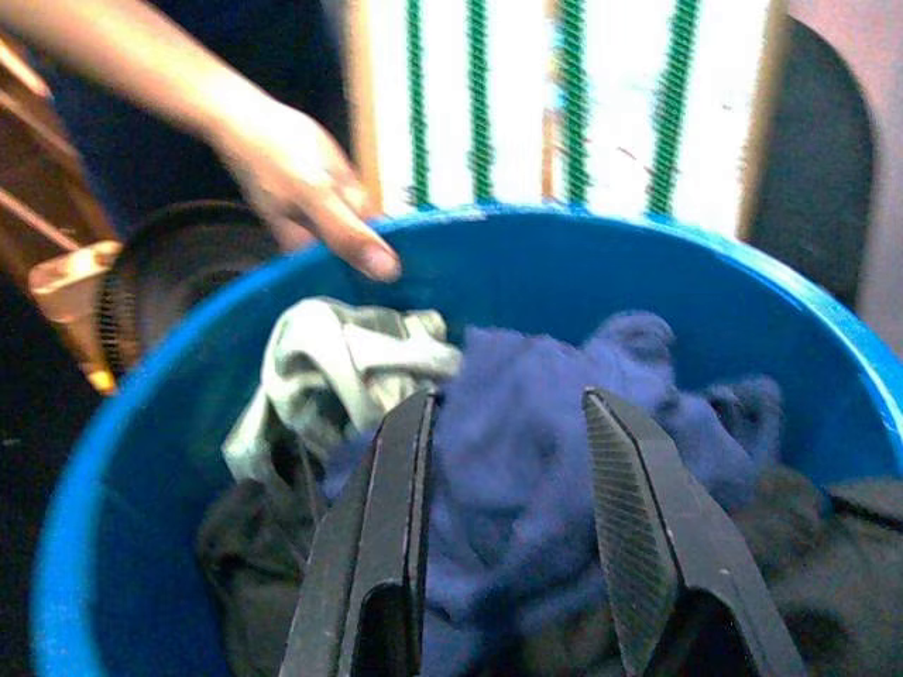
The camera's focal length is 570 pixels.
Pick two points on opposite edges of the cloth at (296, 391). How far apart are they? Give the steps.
Physical size ≈ 12.2 cm
Opposite edges: (224, 441), (414, 312)
Size in the image = √((414 − 224)² + (441 − 312)²) = 230 px
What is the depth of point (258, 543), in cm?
22.2
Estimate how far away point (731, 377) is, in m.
0.28
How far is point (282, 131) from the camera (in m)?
0.32
